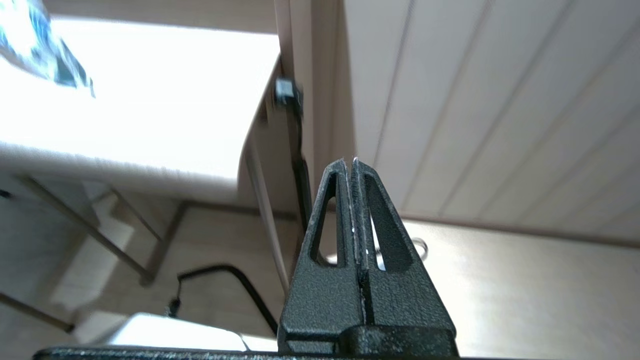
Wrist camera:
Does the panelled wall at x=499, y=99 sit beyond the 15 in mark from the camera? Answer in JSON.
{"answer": true}
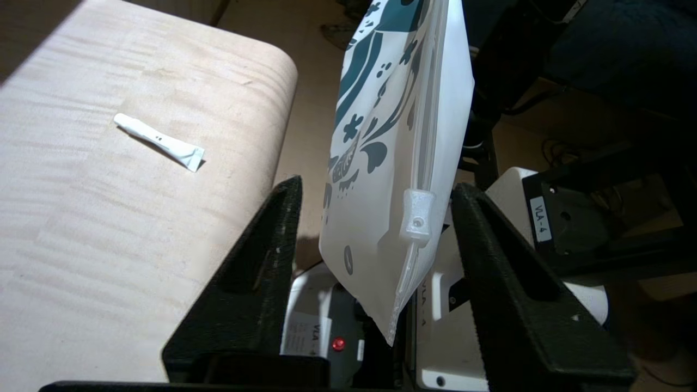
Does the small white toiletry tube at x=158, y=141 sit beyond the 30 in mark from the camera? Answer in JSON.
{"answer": false}
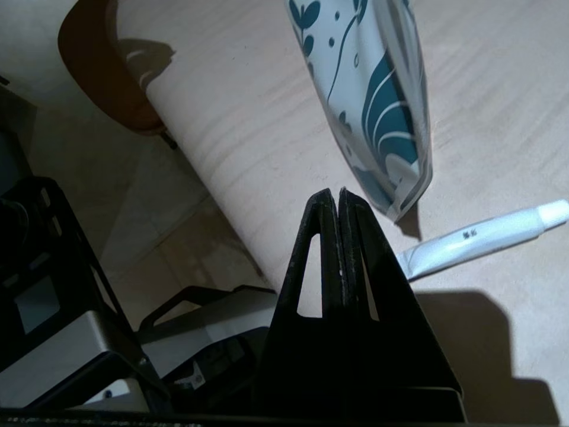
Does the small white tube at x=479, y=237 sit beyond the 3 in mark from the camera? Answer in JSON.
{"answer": true}
